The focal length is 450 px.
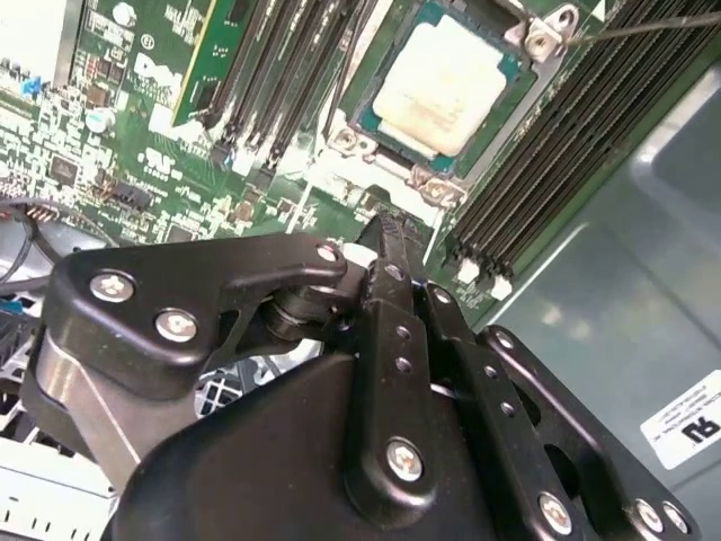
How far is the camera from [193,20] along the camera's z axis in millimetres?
172

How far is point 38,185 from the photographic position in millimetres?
209

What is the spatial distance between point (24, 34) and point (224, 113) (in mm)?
76

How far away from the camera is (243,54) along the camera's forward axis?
17.4 cm

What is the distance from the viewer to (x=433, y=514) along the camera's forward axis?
0.064m

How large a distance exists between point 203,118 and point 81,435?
13.8 cm

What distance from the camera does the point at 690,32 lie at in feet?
0.560

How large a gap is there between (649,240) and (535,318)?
6.1 centimetres

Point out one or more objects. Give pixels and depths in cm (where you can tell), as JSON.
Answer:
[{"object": "cpu", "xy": [441, 85], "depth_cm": 17.6}, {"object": "thin wire lever", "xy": [655, 23]}]

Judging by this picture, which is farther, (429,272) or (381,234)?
(429,272)

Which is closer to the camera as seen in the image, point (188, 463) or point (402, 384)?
point (188, 463)

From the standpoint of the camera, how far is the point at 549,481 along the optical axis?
72mm

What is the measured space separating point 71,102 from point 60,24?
34 mm

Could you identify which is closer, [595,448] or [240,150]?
[595,448]

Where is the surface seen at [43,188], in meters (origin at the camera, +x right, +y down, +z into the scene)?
(-0.150, -0.038, 0.210)

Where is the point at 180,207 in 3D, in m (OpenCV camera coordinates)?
(-0.086, -0.029, 0.215)

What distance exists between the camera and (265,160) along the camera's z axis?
0.645 ft

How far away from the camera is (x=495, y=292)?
0.219 m
